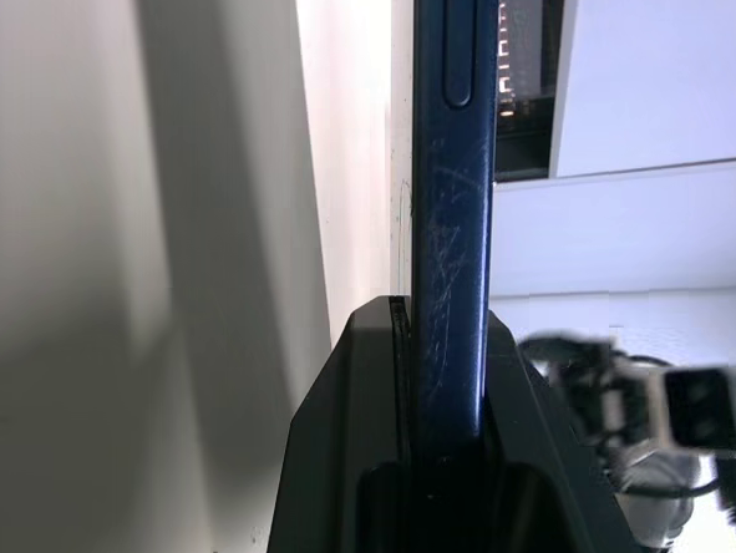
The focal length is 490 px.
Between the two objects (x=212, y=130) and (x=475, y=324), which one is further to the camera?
(x=212, y=130)

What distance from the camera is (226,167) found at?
0.125 m

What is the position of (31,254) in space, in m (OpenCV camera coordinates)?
(-0.051, -0.003, 0.073)

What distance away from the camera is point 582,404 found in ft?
0.875

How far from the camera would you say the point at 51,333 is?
7.5cm

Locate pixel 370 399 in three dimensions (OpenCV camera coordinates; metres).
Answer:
(0.000, 0.017, 0.068)

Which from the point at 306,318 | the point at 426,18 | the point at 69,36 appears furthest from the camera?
the point at 306,318

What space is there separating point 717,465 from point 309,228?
0.749 feet

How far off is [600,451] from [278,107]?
233mm

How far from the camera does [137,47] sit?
0.096 m

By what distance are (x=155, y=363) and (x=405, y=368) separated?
0.051 meters

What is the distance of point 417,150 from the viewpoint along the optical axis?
0.201 ft

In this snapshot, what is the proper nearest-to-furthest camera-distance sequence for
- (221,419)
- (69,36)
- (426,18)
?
(426,18) < (69,36) < (221,419)

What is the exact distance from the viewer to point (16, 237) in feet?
0.233

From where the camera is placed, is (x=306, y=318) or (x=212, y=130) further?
(x=306, y=318)

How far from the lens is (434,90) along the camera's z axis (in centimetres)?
6.0

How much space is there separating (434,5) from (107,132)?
2.46 inches

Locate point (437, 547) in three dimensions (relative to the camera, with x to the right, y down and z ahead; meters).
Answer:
(0.009, 0.035, 0.063)

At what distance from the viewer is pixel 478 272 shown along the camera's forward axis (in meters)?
0.061

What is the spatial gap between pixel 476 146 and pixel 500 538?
0.164ft

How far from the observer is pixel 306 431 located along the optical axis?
0.065 m

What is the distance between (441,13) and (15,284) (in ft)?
0.231

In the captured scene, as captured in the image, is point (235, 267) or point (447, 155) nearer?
point (447, 155)
